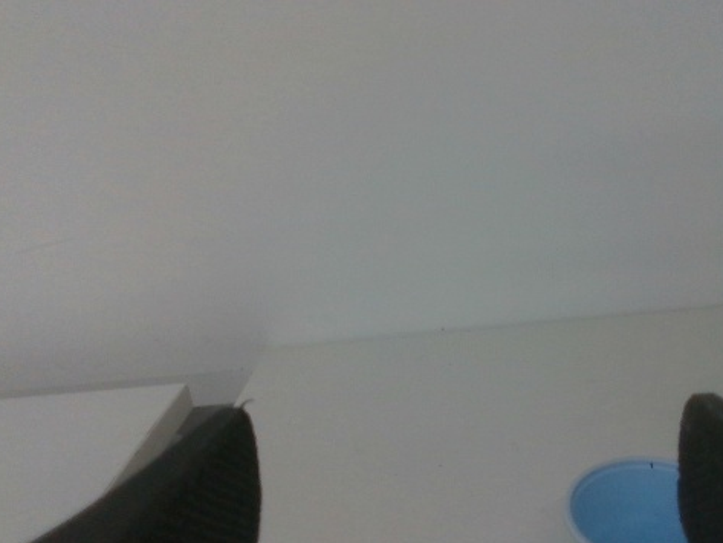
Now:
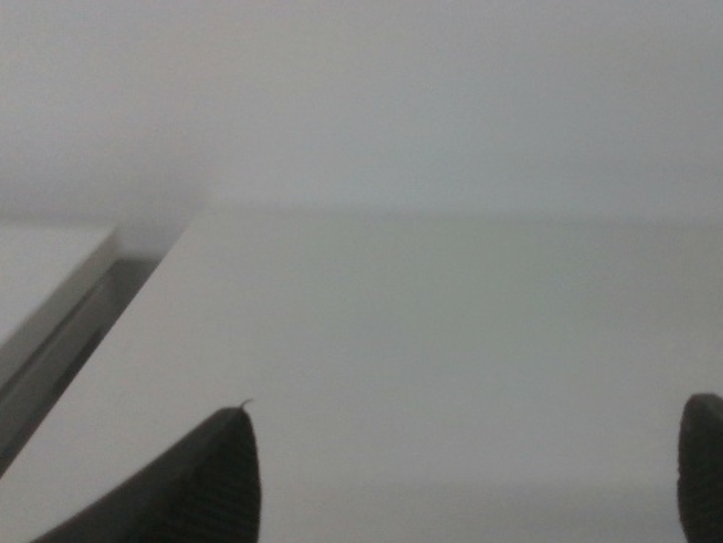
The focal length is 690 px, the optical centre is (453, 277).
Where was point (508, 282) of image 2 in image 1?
[562, 393]
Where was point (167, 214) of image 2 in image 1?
[234, 366]
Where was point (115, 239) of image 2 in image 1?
[188, 393]
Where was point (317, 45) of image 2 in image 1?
[355, 194]
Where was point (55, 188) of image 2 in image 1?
[132, 355]
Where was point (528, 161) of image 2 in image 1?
[567, 270]
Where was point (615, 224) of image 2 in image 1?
[663, 319]
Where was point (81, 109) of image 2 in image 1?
[151, 280]
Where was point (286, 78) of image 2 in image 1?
[331, 227]
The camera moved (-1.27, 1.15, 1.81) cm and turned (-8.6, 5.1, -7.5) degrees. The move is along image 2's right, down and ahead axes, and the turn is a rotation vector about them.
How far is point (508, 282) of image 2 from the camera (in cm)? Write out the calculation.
Same point in image 1: (562, 393)
Lens distortion: small
Corrected for the turn = (562, 393) rotated by (8.6, -5.1, 7.5) degrees = (490, 297)
Disparity in x = 490 - 508 = -18 px
Pixels from centre = 490 - 453 = 37 px
Depth = (focal length · move right - pixels from centre · move ahead) / disparity = (690 · (-1.27) - 37 · 1.81) / (-18) = (-876.3 - 66.97) / (-18) = -943.27 / (-18) = 52.4 cm
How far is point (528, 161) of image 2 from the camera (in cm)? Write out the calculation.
Same point in image 1: (567, 270)
Lens distortion: small
Corrected for the turn = (567, 270) rotated by (8.6, -5.1, 7.5) degrees = (512, 177)
Disparity in x = 512 - 528 = -16 px
Pixels from centre = 512 - 453 = 59 px
Depth = (focal length · move right - pixels from centre · move ahead) / disparity = (690 · (-1.27) - 59 · 1.81) / (-16) = (-876.3 - 106.79) / (-16) = -983.09 / (-16) = 61.4 cm
